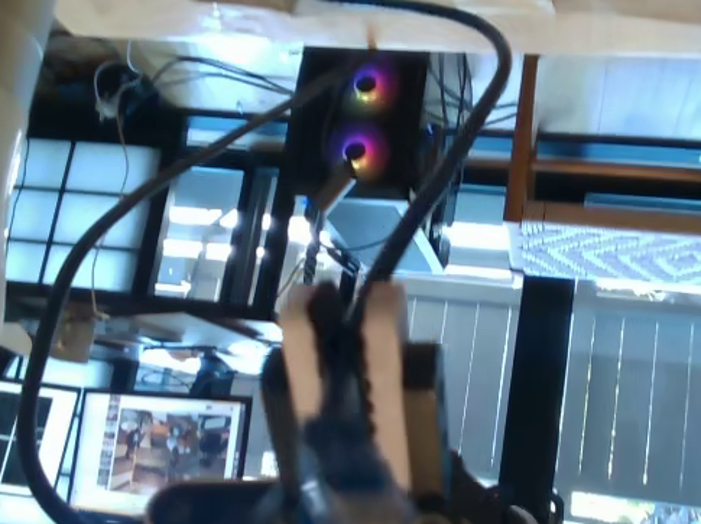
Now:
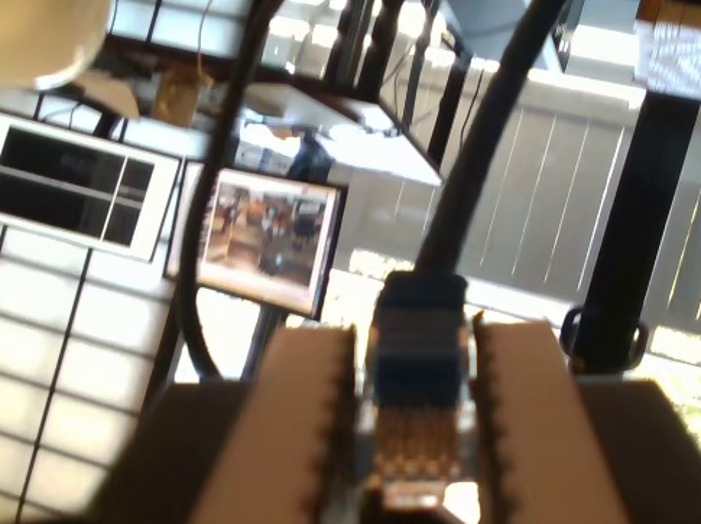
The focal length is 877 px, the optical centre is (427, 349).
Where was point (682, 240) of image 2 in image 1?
[582, 404]
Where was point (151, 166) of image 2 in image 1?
[49, 401]
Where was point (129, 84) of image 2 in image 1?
[22, 325]
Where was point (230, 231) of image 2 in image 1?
[134, 456]
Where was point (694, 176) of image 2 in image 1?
[582, 344]
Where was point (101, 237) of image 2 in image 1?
[0, 479]
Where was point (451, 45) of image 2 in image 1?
[338, 256]
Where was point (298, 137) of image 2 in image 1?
[198, 357]
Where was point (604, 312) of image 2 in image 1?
[519, 489]
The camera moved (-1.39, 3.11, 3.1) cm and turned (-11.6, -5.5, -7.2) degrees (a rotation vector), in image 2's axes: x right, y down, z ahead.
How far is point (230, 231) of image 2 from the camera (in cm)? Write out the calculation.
In image 1: (134, 456)
Lens distortion: small
Corrected for the turn = (134, 456) rotated by (11.6, 5.5, 7.2) degrees = (225, 246)
Disparity in y = 246 − 231 = 15 px
Pixels from centre = 246 − 349 = -103 px
Depth = (focal length × move down − pixels from centre × move ahead) / disparity = (877 × 3.11 − (-103) × 3.1) / 15 = (2727.47 − (-319.3)) / 15 = 3046.77 / 15 = 203.1 cm
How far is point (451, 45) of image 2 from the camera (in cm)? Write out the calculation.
In image 1: (338, 256)
Lens distortion: small
Corrected for the turn = (338, 256) rotated by (11.6, 5.5, 7.2) degrees = (445, 65)
Disparity in y = 65 − 45 = 20 px
Pixels from centre = 65 − 349 = -284 px
Depth = (focal length × move down − pixels from centre × move ahead) / disparity = (877 × 3.11 − (-284) × 3.1) / 20 = (2727.47 − (-880.4)) / 20 = 3607.87 / 20 = 180.4 cm
